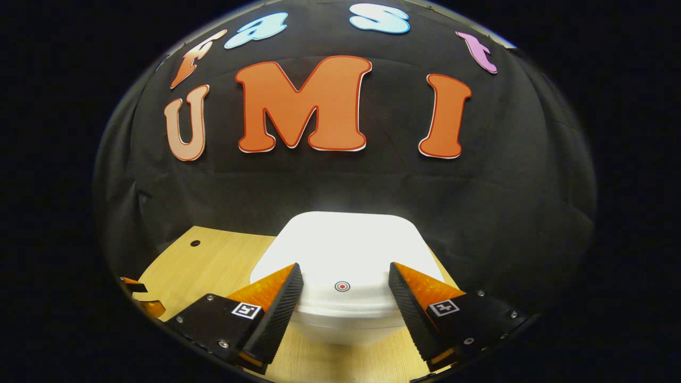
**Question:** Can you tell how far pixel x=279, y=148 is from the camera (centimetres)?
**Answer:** 41.8

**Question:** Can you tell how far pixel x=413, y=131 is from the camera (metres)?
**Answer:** 0.398

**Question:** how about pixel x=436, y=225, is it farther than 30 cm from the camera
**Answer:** yes

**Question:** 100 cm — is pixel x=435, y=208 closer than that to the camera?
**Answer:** yes

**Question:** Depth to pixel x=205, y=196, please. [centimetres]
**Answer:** 51.4

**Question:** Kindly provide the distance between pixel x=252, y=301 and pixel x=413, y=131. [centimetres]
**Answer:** 48.7

